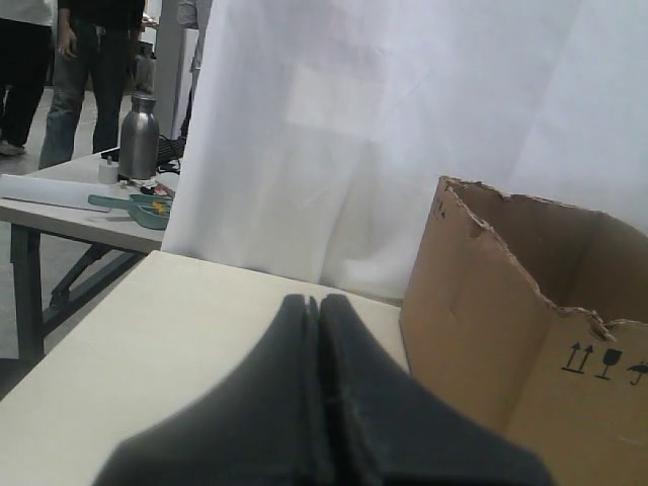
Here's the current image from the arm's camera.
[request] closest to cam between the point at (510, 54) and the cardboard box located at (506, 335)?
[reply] The cardboard box located at (506, 335)
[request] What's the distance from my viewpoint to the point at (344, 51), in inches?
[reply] Approx. 20.8 in
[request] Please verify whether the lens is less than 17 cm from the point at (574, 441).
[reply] Nope
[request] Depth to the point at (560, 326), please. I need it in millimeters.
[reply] Approx. 266 mm
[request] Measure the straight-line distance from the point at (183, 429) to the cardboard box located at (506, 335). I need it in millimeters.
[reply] Approx. 281 mm
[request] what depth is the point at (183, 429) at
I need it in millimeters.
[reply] Approx. 60 mm
